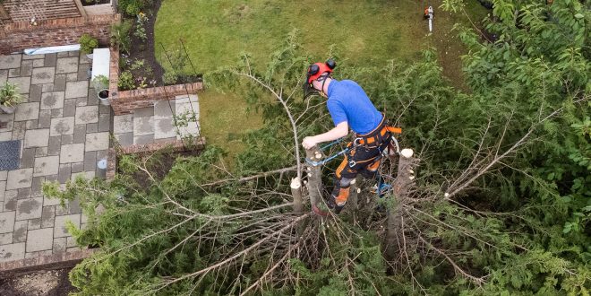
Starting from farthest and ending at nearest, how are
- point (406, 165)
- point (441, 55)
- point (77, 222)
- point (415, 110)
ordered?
point (441, 55)
point (77, 222)
point (415, 110)
point (406, 165)

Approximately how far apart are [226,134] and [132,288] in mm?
3823

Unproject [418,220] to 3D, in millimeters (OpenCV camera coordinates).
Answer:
(1158, 678, 4371)

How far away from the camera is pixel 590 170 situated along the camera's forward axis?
418 cm

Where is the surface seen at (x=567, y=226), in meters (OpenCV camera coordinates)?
(2.21, 0.64, 3.79)

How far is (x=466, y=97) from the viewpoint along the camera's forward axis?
4887mm

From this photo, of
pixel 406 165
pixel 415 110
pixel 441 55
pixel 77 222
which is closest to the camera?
pixel 406 165

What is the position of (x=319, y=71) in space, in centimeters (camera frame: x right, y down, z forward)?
(20, -65, 392)

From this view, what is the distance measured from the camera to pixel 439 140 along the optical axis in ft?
15.9

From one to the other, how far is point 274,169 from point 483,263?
2.31m

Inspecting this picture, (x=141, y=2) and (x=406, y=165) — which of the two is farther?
(x=141, y=2)

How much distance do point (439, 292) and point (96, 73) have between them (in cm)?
680

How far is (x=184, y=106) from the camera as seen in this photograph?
777 centimetres

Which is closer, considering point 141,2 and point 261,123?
point 261,123

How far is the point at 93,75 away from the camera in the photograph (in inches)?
317

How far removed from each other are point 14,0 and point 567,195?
908 cm

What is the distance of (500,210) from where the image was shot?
4844mm

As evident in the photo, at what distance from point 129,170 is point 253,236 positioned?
145 cm

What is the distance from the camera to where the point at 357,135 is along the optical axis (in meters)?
4.20

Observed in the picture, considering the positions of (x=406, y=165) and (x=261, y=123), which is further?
(x=261, y=123)

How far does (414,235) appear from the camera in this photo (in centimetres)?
454

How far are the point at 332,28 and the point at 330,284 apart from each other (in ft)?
19.8

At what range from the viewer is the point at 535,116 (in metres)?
4.13
